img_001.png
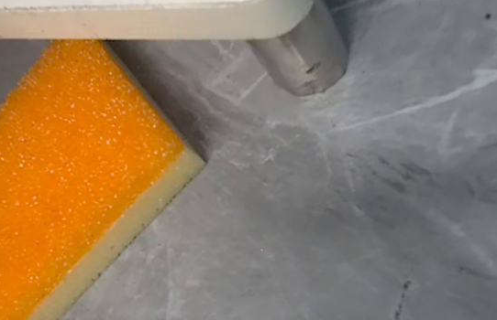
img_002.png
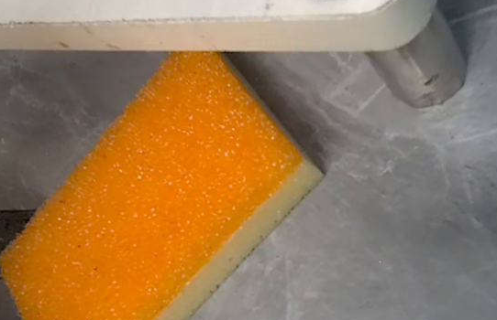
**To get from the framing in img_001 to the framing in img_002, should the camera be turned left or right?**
left

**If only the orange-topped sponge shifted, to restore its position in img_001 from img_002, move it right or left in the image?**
left

